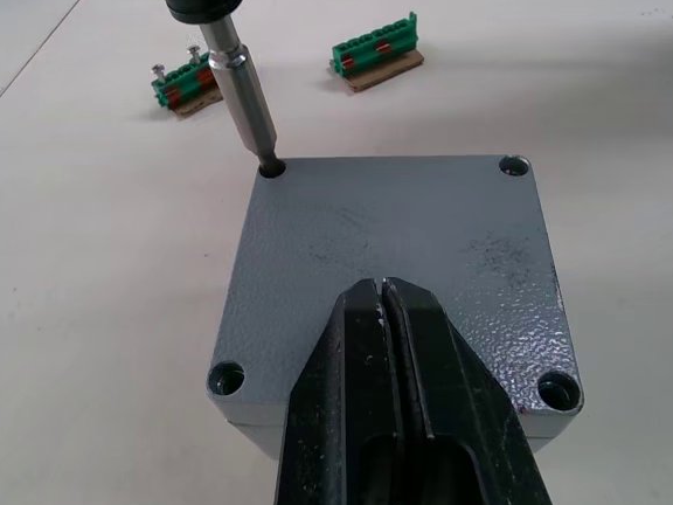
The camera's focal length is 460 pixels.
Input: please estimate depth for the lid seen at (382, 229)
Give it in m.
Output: ~0.118 metres
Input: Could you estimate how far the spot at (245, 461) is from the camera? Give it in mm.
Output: ~142 millimetres
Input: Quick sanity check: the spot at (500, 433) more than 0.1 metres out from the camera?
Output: Nope
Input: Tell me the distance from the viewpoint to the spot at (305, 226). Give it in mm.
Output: ~121 millimetres
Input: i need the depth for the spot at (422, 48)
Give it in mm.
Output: ~253 millimetres
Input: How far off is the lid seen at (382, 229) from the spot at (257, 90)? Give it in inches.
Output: ~1.9 inches
